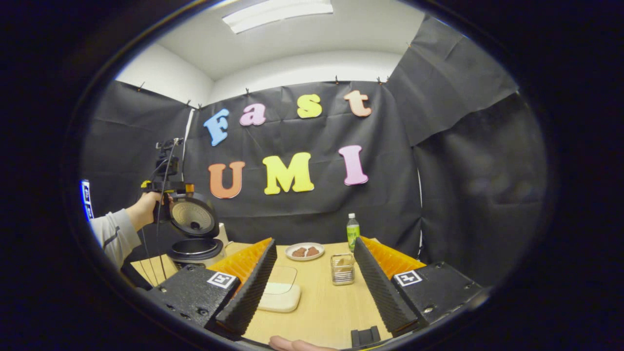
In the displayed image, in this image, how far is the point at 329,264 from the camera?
21.64 inches

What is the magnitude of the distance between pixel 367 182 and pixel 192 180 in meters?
1.342

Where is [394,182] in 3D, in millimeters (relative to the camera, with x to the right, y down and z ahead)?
(550, 29, 944)

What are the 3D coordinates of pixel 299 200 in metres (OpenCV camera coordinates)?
(-0.089, 0.168, 1.043)

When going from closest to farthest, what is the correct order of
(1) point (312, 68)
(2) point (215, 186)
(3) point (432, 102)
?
(3) point (432, 102), (2) point (215, 186), (1) point (312, 68)

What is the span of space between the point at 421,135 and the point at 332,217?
86.1 cm

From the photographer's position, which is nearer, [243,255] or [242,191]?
[243,255]

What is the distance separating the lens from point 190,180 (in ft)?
3.237

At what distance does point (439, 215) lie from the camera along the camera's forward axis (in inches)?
26.81

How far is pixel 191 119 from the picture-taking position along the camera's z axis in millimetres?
1059

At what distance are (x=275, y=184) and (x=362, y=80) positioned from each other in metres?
1.324

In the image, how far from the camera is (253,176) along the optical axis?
1.070 m

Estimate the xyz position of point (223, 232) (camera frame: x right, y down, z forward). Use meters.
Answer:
(-0.562, 0.388, 0.815)

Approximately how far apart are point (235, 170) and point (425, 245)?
1.515m

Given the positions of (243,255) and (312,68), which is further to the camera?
(312,68)

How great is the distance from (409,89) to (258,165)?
1275 millimetres

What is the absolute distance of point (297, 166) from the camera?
1.072m

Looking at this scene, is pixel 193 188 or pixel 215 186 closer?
pixel 193 188

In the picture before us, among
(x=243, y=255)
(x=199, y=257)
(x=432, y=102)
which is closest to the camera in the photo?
(x=243, y=255)

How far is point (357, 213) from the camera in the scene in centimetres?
98.0

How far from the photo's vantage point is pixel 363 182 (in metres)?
0.988

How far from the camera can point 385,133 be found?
1.004m

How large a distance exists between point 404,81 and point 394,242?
51.32 inches
